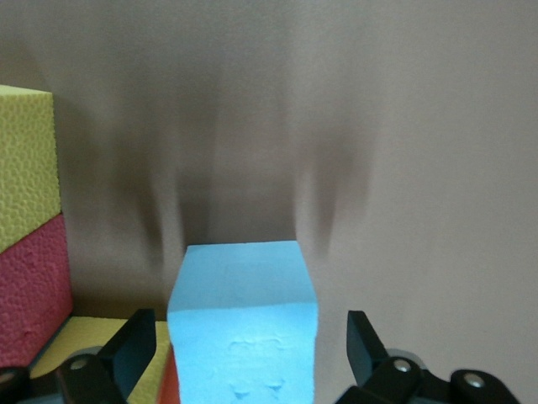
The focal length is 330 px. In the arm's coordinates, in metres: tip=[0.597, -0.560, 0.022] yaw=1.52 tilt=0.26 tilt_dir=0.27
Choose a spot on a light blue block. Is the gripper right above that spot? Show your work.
Light blue block: at (242, 329)
Spot straight below the gripper: (251, 328)
Offset right in the picture ≈ -0.003 m
Offset up in the picture ≈ 0.027 m
Picture right, in the arm's axes = (cos(yaw), sin(yaw)) = (cos(1.52), sin(1.52)) = (0.051, 0.999)
Picture up, in the arm's axes = (-sin(yaw), cos(yaw)) = (-0.999, 0.051)
Move = offset right * picture right + offset up * picture up = -0.003 * (0.051, 0.999) + 0.027 * (-0.999, 0.051) = (-0.027, -0.002) m
Goal = tip + move = (0.597, -0.560) + (-0.027, -0.002) = (0.570, -0.562) m
Length of the move = sqrt((-0.027)^2 + (-0.002)^2) = 0.027 m
Lined up (within 0.02 m)? 0.027 >= 0.02, so no
